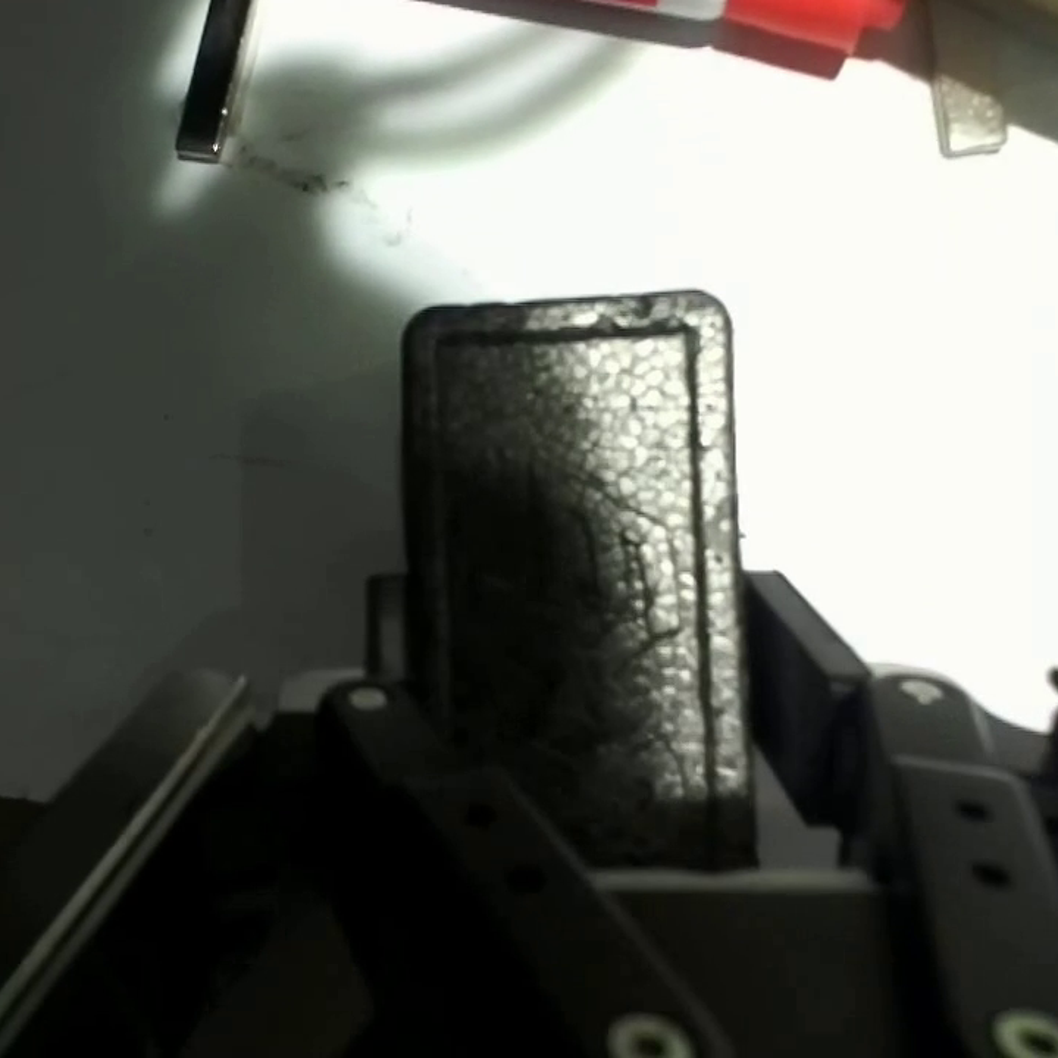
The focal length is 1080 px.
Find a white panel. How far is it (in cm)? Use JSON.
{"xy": [1001, 441], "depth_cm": 18.3}
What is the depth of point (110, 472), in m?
0.23
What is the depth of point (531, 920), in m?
0.08
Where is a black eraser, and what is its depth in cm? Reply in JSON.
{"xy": [581, 587], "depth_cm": 14.5}
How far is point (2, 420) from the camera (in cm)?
23.2
